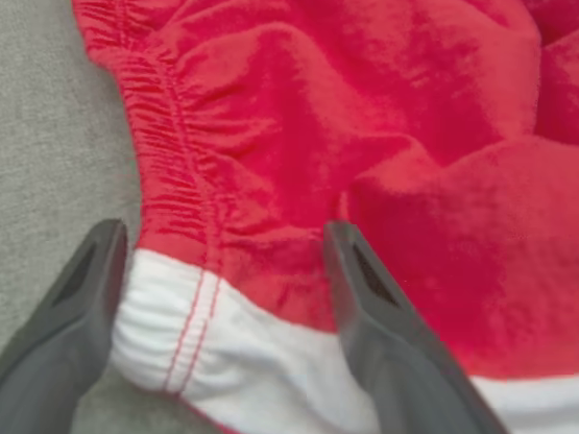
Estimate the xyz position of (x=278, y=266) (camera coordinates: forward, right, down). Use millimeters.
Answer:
(115, -3, 11)

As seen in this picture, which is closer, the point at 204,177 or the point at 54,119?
the point at 204,177

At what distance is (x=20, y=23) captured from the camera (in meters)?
0.187

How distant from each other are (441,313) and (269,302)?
0.116ft

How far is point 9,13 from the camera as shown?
0.192 metres

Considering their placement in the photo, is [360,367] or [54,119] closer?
[360,367]

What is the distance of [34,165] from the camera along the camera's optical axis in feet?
0.463

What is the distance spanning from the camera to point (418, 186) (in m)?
0.112

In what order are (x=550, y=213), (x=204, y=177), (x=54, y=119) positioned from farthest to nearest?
(x=54, y=119)
(x=204, y=177)
(x=550, y=213)

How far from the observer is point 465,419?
0.067m

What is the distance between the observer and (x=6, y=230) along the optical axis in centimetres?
12.8

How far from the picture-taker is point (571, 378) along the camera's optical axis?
0.331 ft

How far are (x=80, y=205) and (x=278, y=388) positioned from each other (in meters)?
0.073

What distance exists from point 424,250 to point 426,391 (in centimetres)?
4.3

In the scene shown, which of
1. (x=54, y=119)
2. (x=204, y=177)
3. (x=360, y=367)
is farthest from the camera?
(x=54, y=119)

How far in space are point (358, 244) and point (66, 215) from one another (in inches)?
3.15

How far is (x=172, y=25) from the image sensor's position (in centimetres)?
15.6

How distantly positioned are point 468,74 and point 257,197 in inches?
2.39

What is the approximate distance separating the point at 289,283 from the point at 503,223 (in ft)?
0.148

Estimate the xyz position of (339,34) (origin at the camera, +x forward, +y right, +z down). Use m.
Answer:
(0.149, 0.014, -0.053)

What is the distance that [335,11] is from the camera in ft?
0.493

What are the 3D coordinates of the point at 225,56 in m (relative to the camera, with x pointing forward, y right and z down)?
(0.147, -0.019, -0.047)

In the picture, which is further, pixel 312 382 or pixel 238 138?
pixel 238 138
